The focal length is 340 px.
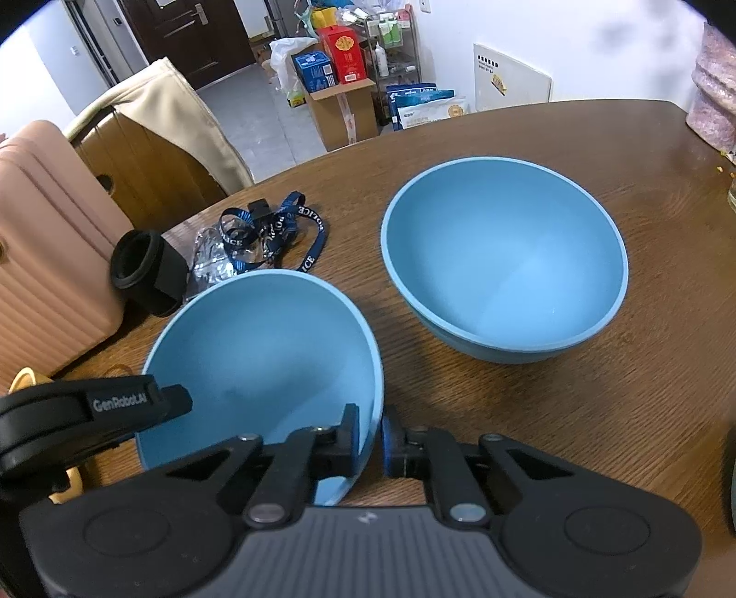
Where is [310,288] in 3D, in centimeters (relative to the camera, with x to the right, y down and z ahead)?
(-3.1, -2.2, 17.4)

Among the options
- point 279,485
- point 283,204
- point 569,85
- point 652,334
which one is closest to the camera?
point 279,485

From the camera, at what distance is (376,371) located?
5.39 inches

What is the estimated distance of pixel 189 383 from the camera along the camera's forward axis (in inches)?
7.20

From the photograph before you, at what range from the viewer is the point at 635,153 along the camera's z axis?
0.985ft

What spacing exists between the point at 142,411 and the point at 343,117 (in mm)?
1784

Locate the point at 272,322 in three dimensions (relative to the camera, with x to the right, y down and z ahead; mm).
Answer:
(-57, -5, 195)

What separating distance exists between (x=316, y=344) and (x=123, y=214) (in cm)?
31.3

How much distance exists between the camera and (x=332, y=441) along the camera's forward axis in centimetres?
9.9

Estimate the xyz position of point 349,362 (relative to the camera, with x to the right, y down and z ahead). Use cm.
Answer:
(-1.1, 1.7, 18.5)

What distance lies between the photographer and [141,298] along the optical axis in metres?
0.264

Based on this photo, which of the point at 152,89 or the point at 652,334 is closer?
the point at 652,334

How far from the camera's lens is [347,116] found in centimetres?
149.5

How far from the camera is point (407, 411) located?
0.710 ft

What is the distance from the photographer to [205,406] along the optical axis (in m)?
0.187

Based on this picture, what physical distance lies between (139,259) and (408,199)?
25.9cm

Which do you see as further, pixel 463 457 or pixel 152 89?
pixel 152 89

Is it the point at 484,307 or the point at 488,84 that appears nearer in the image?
the point at 484,307

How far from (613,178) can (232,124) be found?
2.797m

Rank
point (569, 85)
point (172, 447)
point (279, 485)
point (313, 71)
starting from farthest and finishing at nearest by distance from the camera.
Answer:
point (313, 71), point (569, 85), point (172, 447), point (279, 485)

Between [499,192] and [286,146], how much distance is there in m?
1.987

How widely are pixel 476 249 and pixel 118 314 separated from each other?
1.086ft

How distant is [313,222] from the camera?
1.019 ft
